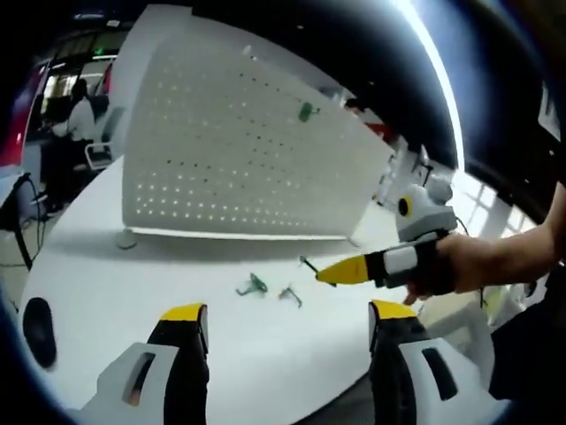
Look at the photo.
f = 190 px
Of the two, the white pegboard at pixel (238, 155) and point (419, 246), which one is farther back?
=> That would be the white pegboard at pixel (238, 155).
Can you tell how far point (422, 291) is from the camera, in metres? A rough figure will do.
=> The camera is 0.16 metres from point (422, 291).
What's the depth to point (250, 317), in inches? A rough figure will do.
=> The depth is 10 inches.
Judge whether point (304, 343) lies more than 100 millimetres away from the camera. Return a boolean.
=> true
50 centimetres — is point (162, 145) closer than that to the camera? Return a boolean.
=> true
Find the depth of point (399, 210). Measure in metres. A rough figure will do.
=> The depth is 0.21 metres.
